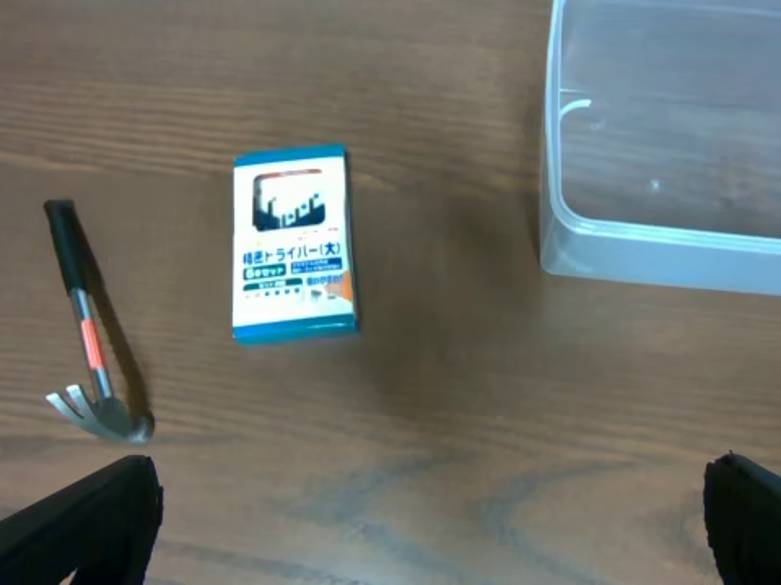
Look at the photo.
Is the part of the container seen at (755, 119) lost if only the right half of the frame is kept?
no
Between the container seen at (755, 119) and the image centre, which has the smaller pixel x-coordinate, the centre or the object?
the centre
